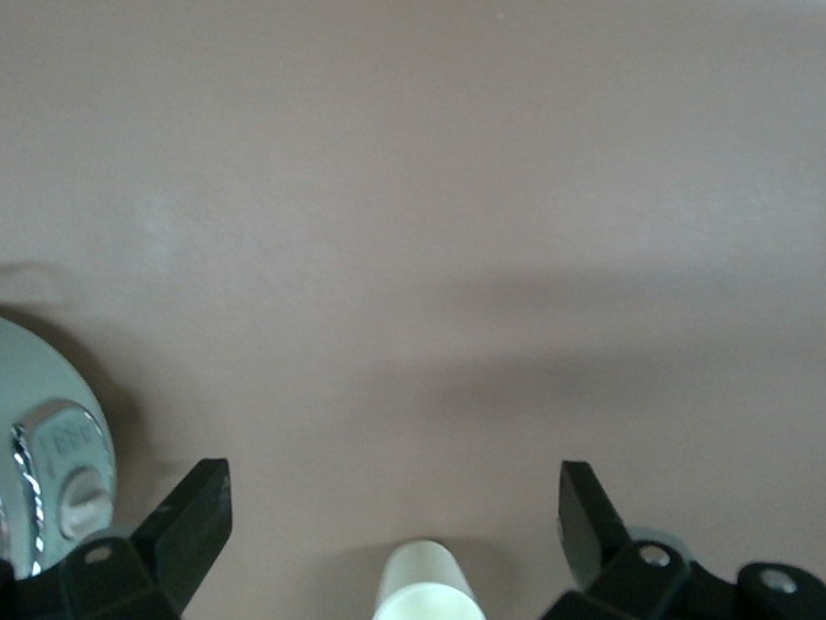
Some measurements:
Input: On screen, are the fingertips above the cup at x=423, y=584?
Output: Yes.
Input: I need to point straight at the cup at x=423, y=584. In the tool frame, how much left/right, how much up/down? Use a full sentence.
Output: The gripper should go 6 mm to the right and 152 mm down.
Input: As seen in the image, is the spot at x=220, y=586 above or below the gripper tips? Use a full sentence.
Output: The spot at x=220, y=586 appears below the gripper tips in the image.
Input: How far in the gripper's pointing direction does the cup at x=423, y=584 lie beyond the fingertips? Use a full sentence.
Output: Along the gripper's pointing direction, the cup at x=423, y=584 lies ahead of the fingertips by 184 mm.
